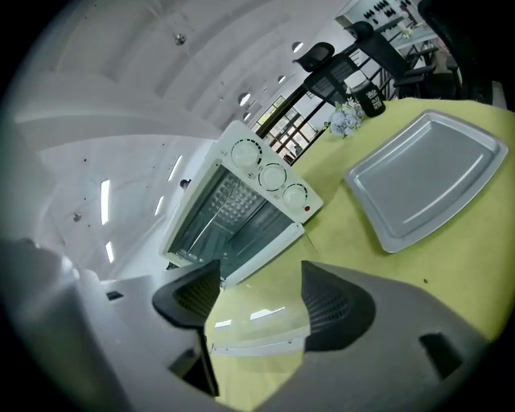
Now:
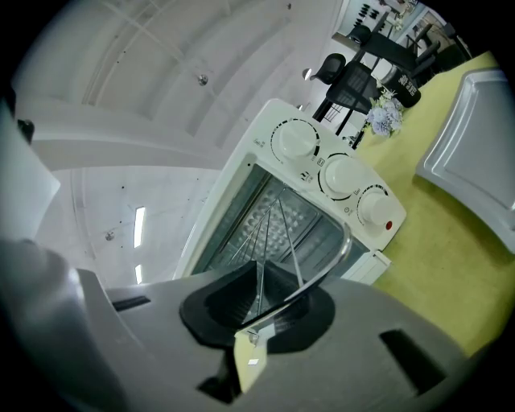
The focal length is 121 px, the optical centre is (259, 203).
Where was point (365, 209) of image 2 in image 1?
[287, 197]
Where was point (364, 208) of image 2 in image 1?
[287, 196]
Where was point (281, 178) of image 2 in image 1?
[236, 174]
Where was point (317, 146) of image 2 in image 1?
[260, 158]
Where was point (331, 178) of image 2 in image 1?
[266, 178]
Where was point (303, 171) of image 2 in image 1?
[250, 173]
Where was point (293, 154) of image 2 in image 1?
[243, 163]
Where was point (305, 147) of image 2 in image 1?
[251, 160]
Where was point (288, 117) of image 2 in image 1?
[244, 137]
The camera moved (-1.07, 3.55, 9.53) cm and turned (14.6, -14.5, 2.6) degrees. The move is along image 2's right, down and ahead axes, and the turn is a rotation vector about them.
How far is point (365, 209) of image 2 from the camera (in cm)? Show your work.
Match in image 1: (287, 197)
Lens distortion: too large to triangulate
Depth ≈ 11.7 cm
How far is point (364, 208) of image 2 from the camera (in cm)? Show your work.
Match in image 1: (287, 196)
Lens distortion: too large to triangulate
Depth ≈ 11.8 cm
